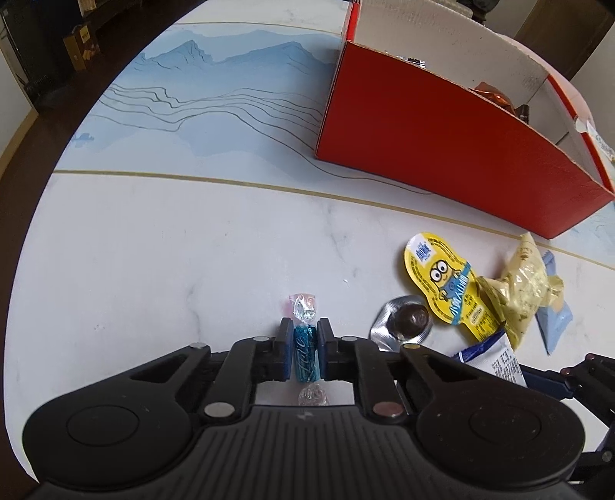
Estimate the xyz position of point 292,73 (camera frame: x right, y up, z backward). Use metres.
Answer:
(-0.014, 0.198, -0.265)

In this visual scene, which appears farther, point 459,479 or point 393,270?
point 393,270

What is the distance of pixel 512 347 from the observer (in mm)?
174

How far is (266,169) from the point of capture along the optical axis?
0.704 ft

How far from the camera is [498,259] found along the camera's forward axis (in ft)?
0.716

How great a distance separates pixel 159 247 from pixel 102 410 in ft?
0.489

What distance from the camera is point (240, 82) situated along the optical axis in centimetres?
25.0

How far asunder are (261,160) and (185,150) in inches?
2.56

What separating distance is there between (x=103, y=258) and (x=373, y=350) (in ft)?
0.620

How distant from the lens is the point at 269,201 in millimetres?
205

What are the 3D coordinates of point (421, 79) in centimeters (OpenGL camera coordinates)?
(6.6, 10.0, -13.0)

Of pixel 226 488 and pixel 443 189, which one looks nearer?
pixel 226 488

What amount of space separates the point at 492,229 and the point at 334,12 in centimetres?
42.6

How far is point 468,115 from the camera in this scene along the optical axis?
0.465ft

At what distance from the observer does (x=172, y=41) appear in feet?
0.900

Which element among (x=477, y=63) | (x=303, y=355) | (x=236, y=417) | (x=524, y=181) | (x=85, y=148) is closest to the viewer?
(x=236, y=417)

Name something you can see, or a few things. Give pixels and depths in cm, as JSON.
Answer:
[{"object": "red cardboard box", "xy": [441, 146], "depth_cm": 17.6}, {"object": "white marble table", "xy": [173, 262], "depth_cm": 17.9}, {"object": "teal wrapped candy", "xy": [307, 352], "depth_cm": 14.9}]

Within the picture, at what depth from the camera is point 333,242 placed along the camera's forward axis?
20.1cm
